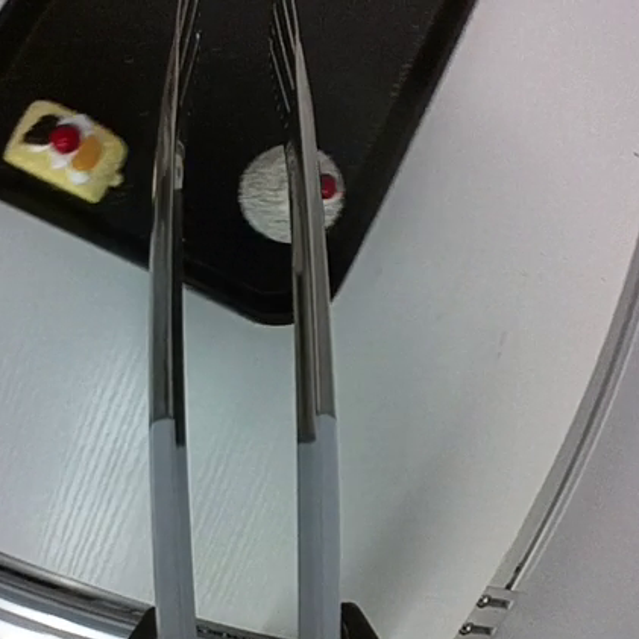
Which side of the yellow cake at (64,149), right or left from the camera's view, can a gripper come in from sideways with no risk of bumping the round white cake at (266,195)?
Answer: Left
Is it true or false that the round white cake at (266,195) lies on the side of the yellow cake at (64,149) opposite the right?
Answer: False
